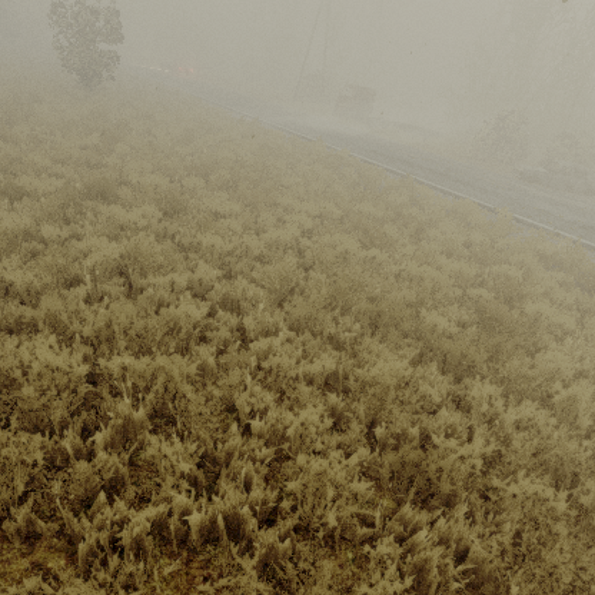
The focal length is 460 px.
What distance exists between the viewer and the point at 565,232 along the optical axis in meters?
13.8

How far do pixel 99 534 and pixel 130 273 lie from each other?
4001 millimetres

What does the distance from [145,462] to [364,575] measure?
2060 millimetres

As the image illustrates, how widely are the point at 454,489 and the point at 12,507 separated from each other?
357cm

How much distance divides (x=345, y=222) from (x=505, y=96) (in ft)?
76.3

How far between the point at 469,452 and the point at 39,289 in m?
5.20

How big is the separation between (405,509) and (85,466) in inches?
102

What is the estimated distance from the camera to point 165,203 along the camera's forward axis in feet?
30.0

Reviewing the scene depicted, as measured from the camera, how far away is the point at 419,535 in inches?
135

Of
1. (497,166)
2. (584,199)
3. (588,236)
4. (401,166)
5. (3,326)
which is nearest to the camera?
(3,326)

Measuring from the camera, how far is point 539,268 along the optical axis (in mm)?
10238

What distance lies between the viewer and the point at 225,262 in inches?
327

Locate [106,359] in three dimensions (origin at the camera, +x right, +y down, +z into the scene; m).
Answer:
(-1.92, 0.63, 4.47)

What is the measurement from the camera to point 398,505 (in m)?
4.11

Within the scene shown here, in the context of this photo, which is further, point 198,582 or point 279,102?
point 279,102

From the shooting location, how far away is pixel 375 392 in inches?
199

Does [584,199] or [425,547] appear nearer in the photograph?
[425,547]

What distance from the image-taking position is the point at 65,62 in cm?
2241

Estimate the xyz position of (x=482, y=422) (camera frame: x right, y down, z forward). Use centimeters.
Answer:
(205, 141, 514)

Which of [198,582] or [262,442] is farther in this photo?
[262,442]

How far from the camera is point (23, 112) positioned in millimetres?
15424

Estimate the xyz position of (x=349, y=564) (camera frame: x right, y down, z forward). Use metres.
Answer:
(0.40, 2.09, 3.50)

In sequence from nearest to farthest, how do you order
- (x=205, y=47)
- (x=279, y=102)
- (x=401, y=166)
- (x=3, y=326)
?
1. (x=3, y=326)
2. (x=401, y=166)
3. (x=279, y=102)
4. (x=205, y=47)
